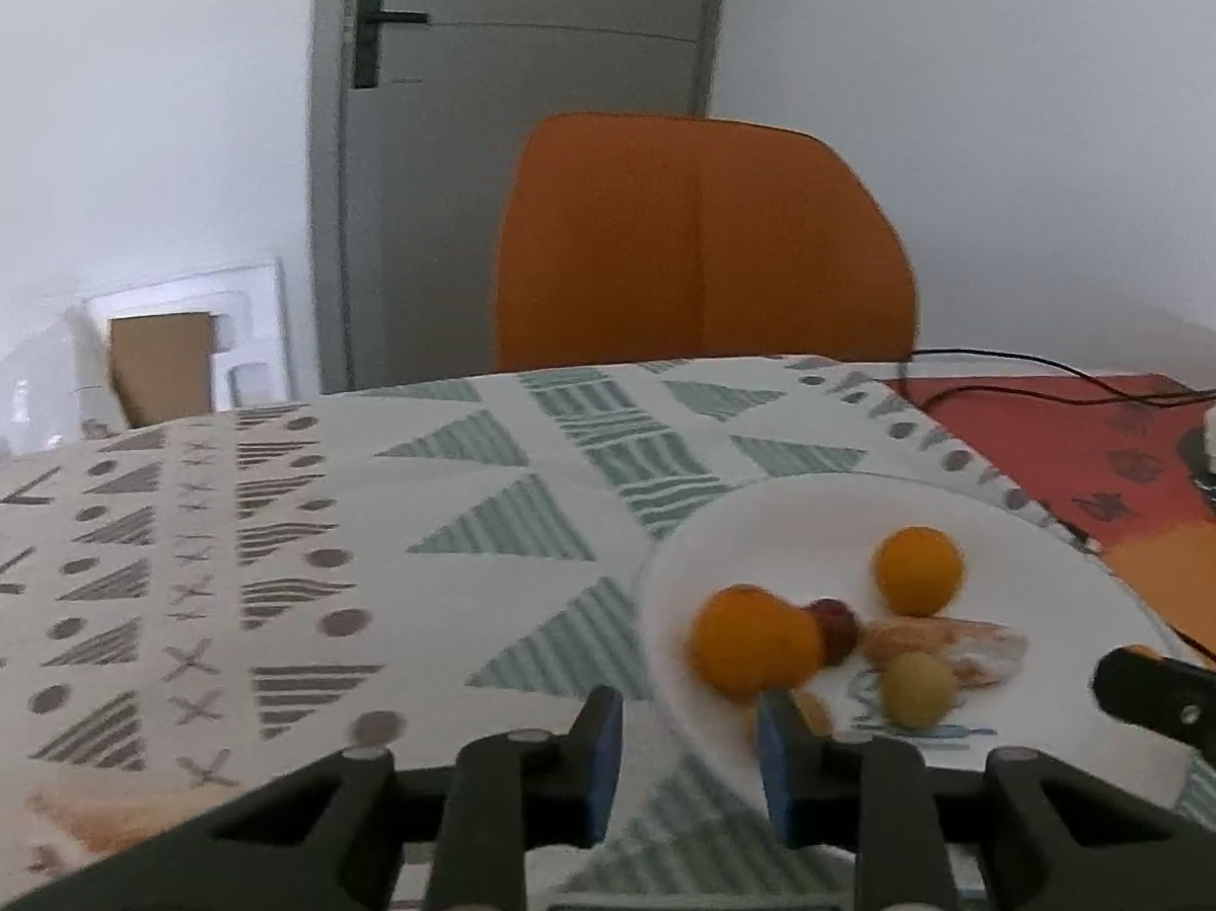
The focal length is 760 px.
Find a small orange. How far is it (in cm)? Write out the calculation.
Pixel: (917, 568)
Opposite edges: (881, 595), (956, 546)
Span in the image = √((956 − 881)² + (595 − 546)²) = 90 px
Real span ≈ 3.7 cm
Distance = focal length × real span / span in the image = 760 × 3.7 / 90 = 31.2 cm
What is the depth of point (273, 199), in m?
1.261
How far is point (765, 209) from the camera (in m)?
0.764
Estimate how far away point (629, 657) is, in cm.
27.2
